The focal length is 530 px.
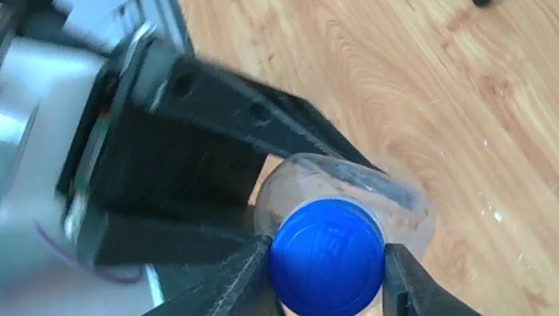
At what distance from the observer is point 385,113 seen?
51.6 cm

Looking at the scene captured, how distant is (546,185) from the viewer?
0.409 meters

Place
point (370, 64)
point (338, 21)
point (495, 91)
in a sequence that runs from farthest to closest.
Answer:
1. point (338, 21)
2. point (370, 64)
3. point (495, 91)

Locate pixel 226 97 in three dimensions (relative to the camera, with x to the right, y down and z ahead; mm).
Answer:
(-18, -21, 193)

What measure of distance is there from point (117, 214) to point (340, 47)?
43.2 cm

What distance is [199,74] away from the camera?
0.602 feet

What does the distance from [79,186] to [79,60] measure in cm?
4.3

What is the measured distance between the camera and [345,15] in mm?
595

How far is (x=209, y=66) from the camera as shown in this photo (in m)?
0.186

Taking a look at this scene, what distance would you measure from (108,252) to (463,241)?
0.323 meters

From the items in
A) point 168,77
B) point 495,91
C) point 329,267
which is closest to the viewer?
point 329,267

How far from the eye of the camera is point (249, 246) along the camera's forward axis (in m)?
0.134

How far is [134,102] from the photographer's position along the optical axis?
0.185 meters

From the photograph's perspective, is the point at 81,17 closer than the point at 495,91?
No

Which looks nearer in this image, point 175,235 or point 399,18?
point 175,235

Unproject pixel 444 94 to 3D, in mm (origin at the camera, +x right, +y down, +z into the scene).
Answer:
(158, -60, 490)

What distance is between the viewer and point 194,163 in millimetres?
222

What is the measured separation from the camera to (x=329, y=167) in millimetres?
207

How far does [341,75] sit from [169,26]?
0.294m

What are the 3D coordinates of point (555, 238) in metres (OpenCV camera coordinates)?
(0.219, 0.063, 0.390)

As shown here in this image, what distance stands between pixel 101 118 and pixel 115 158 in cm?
1.5

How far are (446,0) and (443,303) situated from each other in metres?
0.501

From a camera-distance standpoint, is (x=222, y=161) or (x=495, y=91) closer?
(x=222, y=161)
